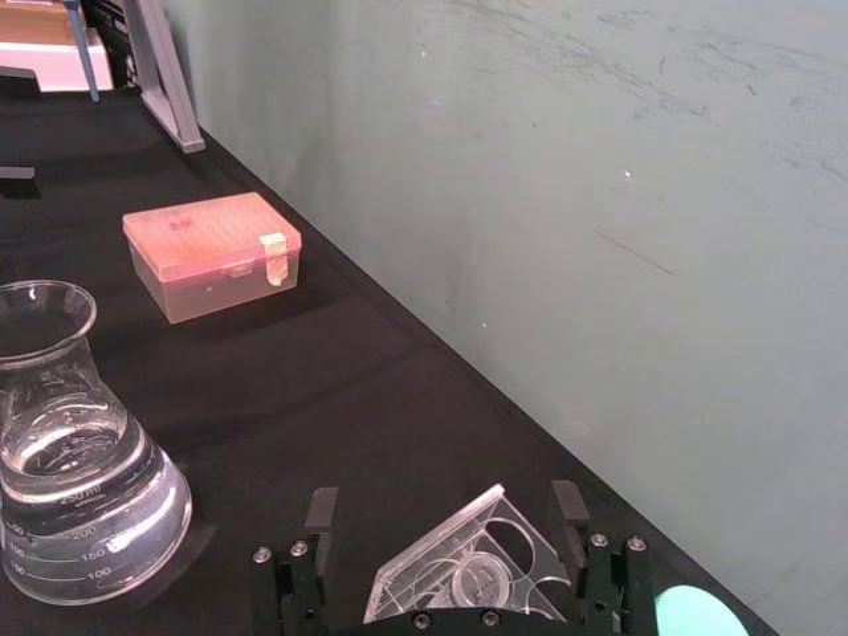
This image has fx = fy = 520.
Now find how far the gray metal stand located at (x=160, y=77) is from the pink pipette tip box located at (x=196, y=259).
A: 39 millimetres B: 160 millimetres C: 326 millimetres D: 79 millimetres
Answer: C
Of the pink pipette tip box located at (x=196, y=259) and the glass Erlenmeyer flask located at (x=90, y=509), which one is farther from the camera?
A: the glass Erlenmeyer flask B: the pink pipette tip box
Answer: B
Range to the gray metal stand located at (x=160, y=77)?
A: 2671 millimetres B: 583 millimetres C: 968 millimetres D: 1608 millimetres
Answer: B
